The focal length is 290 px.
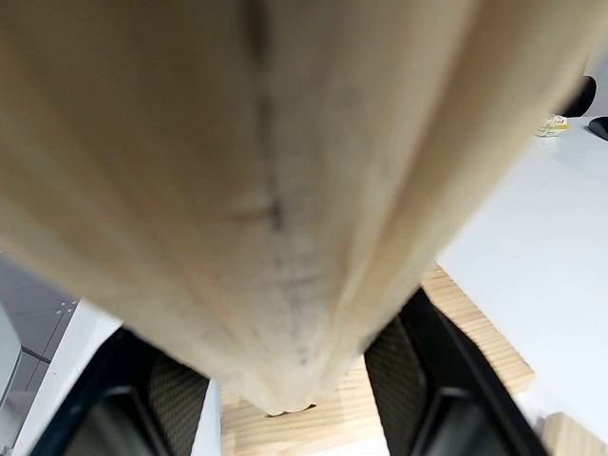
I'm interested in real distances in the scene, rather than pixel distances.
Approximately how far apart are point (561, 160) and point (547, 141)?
0.101m

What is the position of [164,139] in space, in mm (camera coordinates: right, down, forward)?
(-18, -15, 41)

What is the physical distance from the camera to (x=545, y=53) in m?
0.041

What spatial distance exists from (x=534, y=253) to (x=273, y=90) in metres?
0.422

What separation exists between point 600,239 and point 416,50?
48.8 cm

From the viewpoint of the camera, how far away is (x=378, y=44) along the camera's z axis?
0.128 ft

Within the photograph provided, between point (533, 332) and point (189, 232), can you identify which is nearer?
point (189, 232)

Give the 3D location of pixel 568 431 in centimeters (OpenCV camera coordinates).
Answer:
(18.7, 12.8, 19.3)

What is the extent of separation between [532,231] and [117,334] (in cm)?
47.0

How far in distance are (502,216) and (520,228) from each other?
0.030 m

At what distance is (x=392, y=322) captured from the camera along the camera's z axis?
6.5 centimetres

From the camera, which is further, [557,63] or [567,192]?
[567,192]

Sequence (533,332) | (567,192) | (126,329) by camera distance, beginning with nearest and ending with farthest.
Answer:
(126,329) → (533,332) → (567,192)

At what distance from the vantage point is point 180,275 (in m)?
0.050

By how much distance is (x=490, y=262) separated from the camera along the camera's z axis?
13.25 inches

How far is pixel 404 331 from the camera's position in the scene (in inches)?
2.44

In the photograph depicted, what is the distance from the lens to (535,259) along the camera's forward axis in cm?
33.7

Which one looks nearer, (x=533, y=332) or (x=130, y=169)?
(x=130, y=169)

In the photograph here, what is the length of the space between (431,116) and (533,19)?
0.019 metres

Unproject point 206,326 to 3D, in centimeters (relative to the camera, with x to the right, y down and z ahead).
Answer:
(-1.8, 1.7, 5.9)

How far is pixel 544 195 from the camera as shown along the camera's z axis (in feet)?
1.454

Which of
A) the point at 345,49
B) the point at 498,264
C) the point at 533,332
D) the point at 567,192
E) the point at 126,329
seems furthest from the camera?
the point at 567,192

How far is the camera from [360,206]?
1.85 inches
